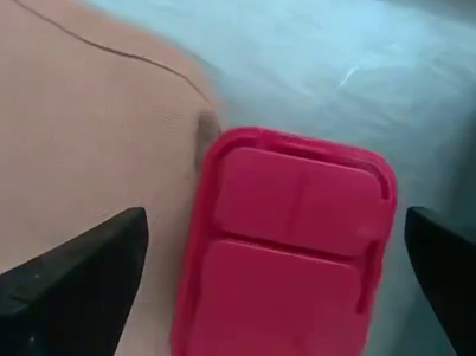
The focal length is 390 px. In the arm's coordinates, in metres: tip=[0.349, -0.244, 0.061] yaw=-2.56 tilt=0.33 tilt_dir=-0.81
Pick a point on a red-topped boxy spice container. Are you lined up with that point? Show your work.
Red-topped boxy spice container: at (281, 253)
Where the gripper would land: (280, 221)
Offset right in the image ≈ 0.001 m
Offset up in the image ≈ -0.006 m
Image right, in the arm's axes = (cos(yaw), sin(yaw)) = (cos(-2.56), sin(-2.56)) = (-0.836, -0.549)
Image up, in the arm's axes = (-sin(yaw), cos(yaw)) = (0.549, -0.836)
Move = offset right · image right + offset up · image up = 0.001 · (-0.836, -0.549) + (-0.006) · (0.549, -0.836) = (-0.004, 0.004) m
Goal = tip + move = (0.349, -0.244) + (-0.004, 0.004) = (0.345, -0.240) m
Distance to move = √((-0.004)² + 0.004²) = 0.006 m
Lined up (within 0.02 m)? 0.006 < 0.02, so yes
